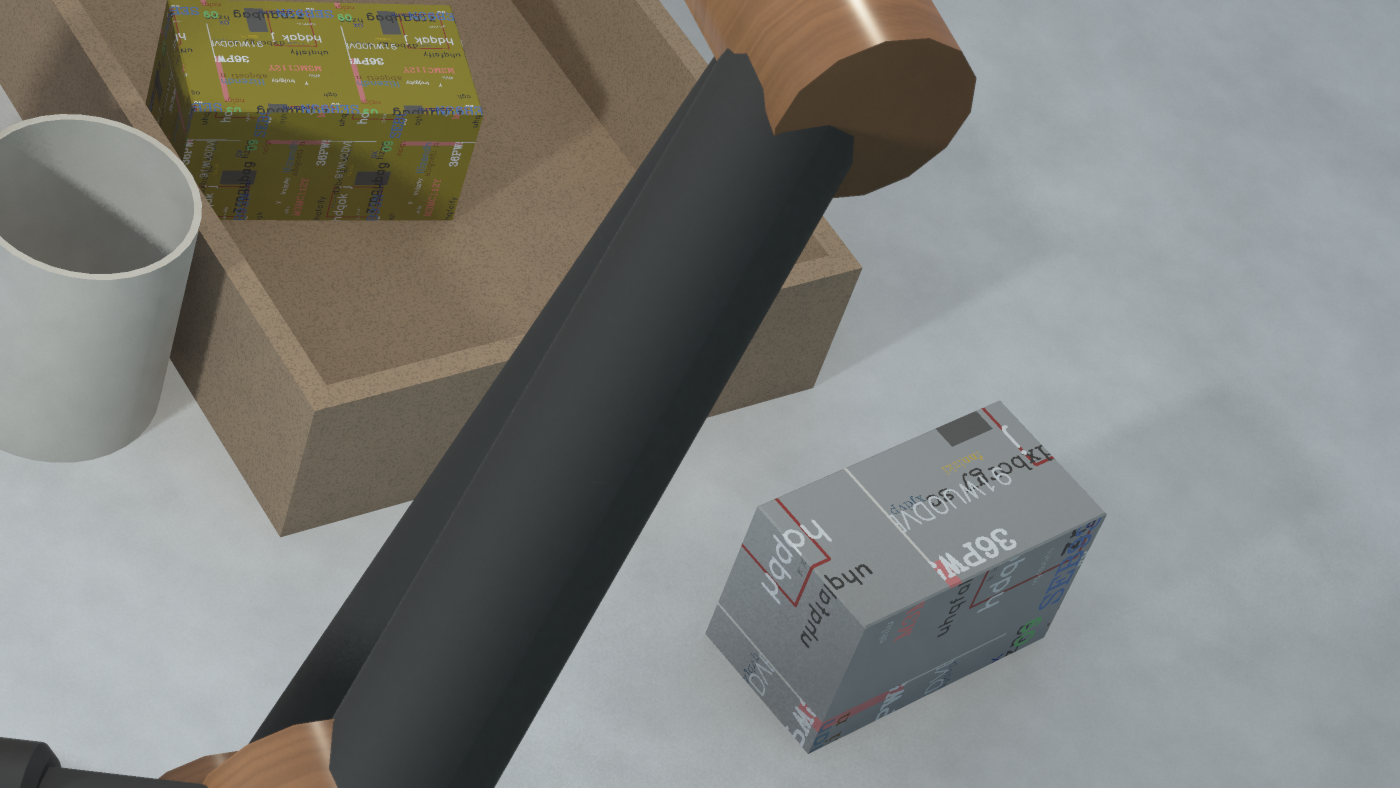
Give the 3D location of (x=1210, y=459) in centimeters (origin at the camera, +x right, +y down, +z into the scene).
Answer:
(22.5, 2.9, 163.9)

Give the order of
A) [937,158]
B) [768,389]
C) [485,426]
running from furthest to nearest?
[937,158]
[768,389]
[485,426]

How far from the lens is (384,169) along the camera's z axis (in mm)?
1578

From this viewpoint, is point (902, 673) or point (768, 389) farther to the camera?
point (768, 389)

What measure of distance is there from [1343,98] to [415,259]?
0.513 m

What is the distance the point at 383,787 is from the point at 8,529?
0.608 meters

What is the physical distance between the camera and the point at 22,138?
144.3cm

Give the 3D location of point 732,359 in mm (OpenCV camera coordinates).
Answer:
(8, -8, 900)

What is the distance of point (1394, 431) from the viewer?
1.683 meters

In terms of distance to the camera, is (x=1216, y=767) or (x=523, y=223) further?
(x=523, y=223)

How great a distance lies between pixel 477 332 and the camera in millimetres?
1571

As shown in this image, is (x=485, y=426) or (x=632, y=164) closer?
(x=485, y=426)

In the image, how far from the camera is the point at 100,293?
4.593ft

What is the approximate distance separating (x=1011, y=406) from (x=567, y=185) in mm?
219

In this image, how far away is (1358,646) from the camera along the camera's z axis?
158.4 cm

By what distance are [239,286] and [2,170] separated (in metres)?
0.102

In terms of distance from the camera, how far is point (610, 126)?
1.675 meters

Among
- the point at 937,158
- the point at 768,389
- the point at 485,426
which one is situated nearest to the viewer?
the point at 485,426

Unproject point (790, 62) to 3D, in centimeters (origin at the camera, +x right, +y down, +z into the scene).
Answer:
(2.2, -7.9, 89.2)

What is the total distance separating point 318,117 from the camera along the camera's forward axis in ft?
5.067

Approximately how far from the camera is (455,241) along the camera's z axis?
1605mm

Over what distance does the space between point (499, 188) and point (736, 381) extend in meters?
0.150

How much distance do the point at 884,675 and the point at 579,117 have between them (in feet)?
1.143
